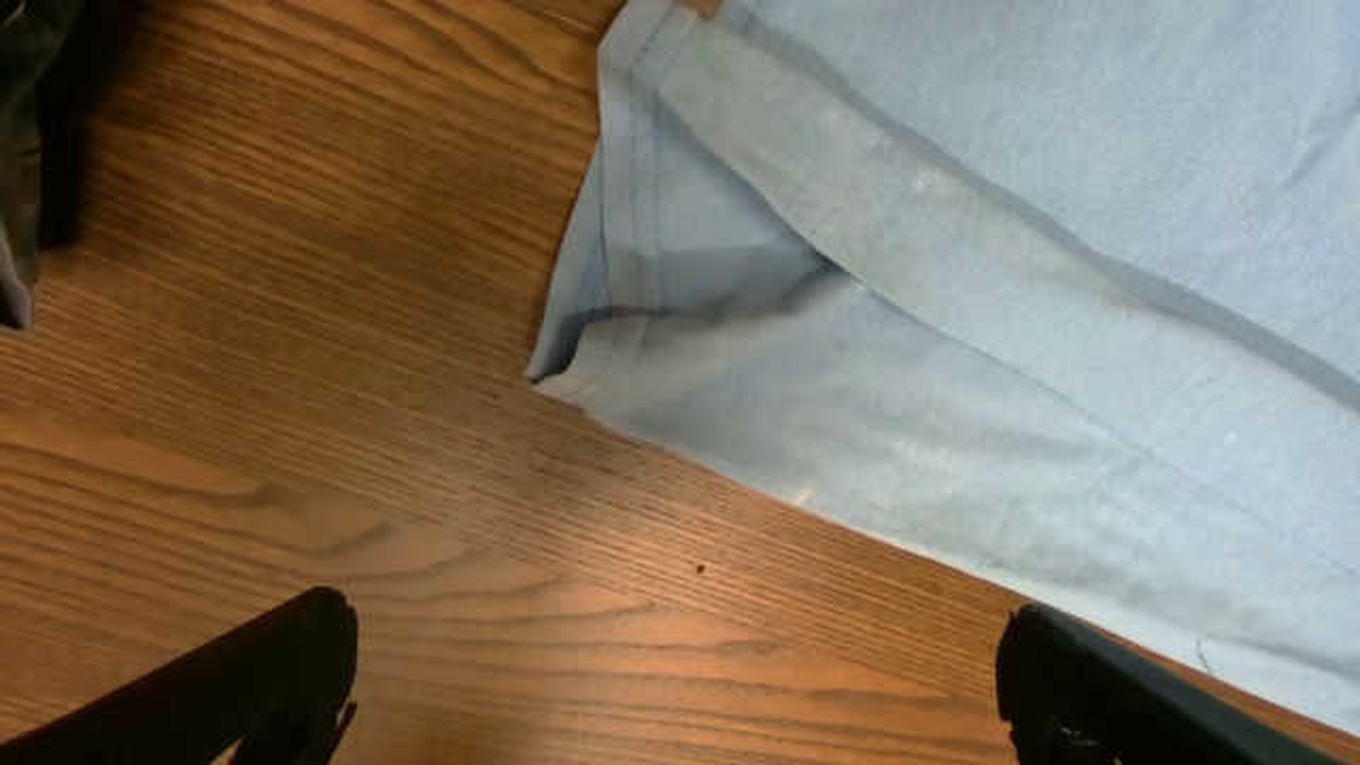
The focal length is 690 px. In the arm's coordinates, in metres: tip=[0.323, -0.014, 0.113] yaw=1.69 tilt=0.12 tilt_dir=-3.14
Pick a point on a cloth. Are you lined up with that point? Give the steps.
Cloth: at (904, 304)
Going straight down, the gripper lands at: (674, 365)
Gap right in the image ≈ 0.065 m
Gap up in the image ≈ 0.020 m
Image right, in the arm's axes = (cos(yaw), sin(yaw)) = (cos(1.69), sin(1.69)) = (-0.119, 0.993)
Image up, in the arm's axes = (-sin(yaw), cos(yaw)) = (-0.993, -0.119)
Move = gap right * image right + gap up * image up = 0.065 * (-0.119, 0.993) + 0.020 * (-0.993, -0.119) = (-0.028, 0.062) m
Target = tip + move = (0.323, -0.014) + (-0.028, 0.062) = (0.295, 0.048) m
Length of the move = sqrt((-0.028)^2 + 0.062^2) = 0.068 m
Lined up (within 0.02 m)? 0.068 >= 0.02, so no
